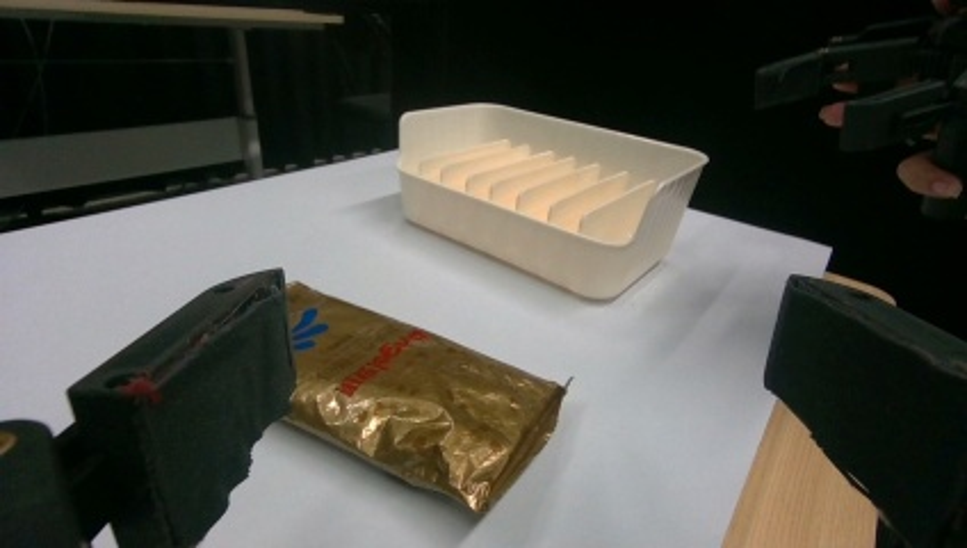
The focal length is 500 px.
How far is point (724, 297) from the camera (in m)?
0.38
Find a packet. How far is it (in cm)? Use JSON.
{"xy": [441, 414], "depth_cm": 21.5}
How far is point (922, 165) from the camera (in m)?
0.30
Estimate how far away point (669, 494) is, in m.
0.22
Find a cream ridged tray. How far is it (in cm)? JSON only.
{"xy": [505, 190], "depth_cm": 38.2}
